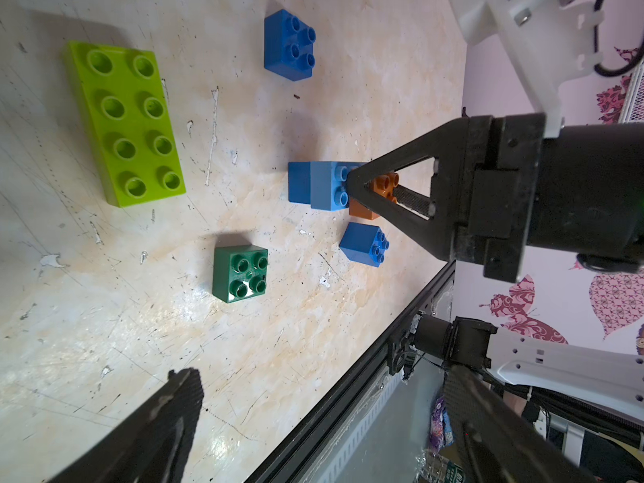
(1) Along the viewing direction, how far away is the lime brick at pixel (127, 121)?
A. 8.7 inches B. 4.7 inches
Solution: B.
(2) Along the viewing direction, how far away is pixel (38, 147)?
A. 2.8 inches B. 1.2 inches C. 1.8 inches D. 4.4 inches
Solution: D.
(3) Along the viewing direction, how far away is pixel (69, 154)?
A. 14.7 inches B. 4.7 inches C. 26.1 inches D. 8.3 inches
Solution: B.
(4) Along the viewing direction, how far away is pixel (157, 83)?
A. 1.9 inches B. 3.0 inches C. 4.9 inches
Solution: C.
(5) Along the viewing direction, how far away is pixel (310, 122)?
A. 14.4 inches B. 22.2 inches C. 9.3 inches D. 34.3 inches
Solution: C.
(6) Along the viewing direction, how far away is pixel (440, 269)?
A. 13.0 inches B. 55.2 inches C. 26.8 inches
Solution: C.
